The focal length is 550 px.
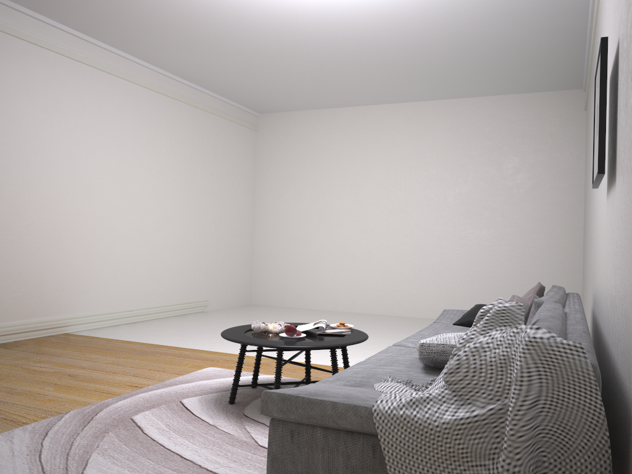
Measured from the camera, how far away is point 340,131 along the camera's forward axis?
8643 mm

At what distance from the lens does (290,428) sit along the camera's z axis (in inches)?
75.0

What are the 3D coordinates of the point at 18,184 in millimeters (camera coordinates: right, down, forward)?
(-3076, -515, 5271)

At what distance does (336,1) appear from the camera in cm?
491

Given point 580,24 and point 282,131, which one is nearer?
point 580,24

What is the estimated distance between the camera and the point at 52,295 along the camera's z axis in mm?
5639

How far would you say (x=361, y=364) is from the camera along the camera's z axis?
2633 millimetres

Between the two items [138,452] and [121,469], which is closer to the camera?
[121,469]

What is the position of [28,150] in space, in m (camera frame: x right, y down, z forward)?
(-3.03, -0.85, 5.36)

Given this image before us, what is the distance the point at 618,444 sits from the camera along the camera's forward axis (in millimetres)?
1872

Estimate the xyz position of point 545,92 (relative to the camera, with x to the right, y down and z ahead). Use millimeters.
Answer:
(2833, -1986, 7472)

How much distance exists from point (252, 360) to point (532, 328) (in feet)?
11.3

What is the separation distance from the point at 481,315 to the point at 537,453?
518 millimetres

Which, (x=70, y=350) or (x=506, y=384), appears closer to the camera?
(x=506, y=384)

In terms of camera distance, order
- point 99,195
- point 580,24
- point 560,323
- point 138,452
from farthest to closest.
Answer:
point 99,195 → point 580,24 → point 138,452 → point 560,323

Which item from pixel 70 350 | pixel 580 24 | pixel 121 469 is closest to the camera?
pixel 121 469

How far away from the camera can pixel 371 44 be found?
593cm

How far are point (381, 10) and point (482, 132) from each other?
323 centimetres

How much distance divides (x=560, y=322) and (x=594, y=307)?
1.92 m

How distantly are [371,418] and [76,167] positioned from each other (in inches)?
206

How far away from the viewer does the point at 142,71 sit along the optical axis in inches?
266

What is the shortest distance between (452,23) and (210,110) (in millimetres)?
4020

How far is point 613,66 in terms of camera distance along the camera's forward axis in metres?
2.56
